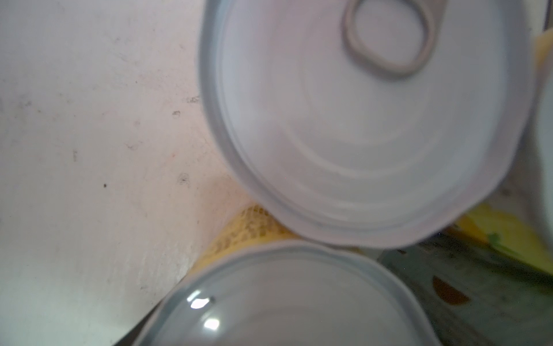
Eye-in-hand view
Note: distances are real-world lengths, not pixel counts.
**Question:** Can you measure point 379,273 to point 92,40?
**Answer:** 16 cm.

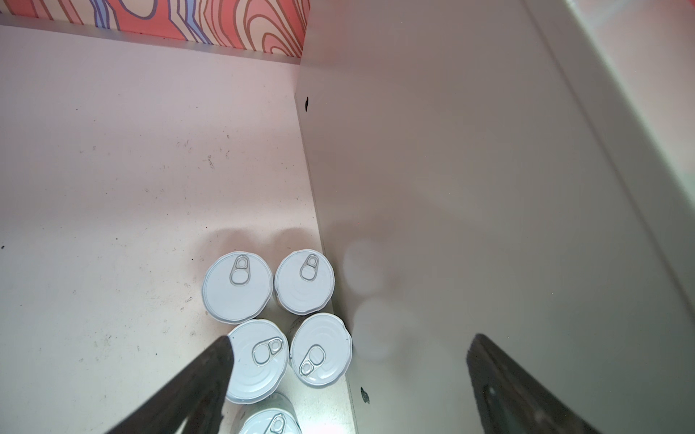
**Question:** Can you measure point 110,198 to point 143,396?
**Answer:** 23 cm.

